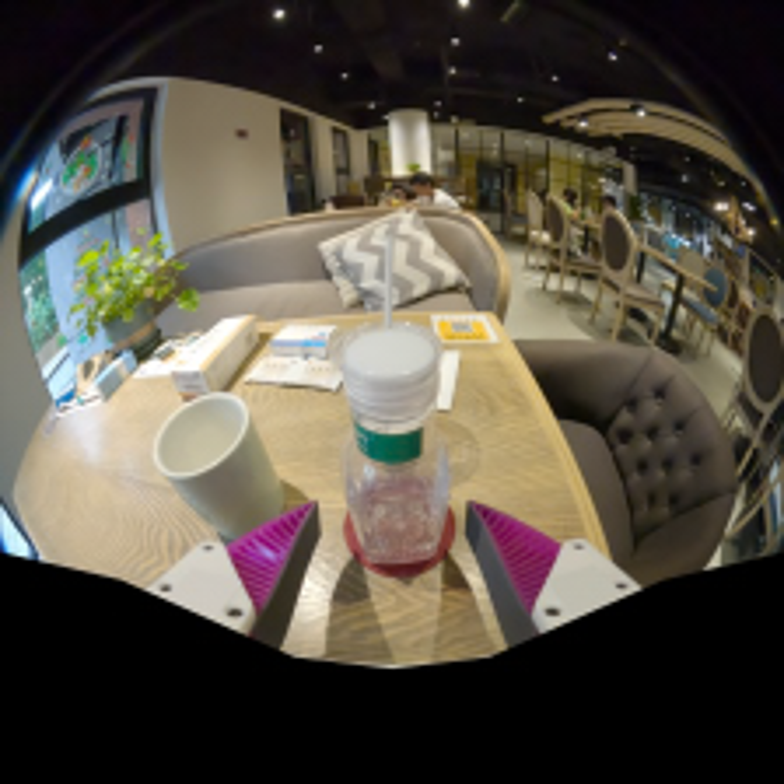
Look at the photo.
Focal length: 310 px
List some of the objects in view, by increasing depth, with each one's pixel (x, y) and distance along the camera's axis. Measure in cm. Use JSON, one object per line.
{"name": "clear plastic bottle", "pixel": [397, 474], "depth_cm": 14.1}
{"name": "red coaster", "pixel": [351, 540], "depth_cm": 21.8}
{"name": "white ceramic cup", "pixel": [211, 456], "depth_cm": 22.4}
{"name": "zigzag pattern pillow", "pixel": [421, 267], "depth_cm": 107.4}
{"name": "gray sofa", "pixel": [271, 271], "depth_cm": 133.3}
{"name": "wooden dining chair", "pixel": [621, 246], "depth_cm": 142.2}
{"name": "wooden dining chair", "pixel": [558, 225], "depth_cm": 205.0}
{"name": "wooden dining chair", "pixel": [533, 208], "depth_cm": 287.5}

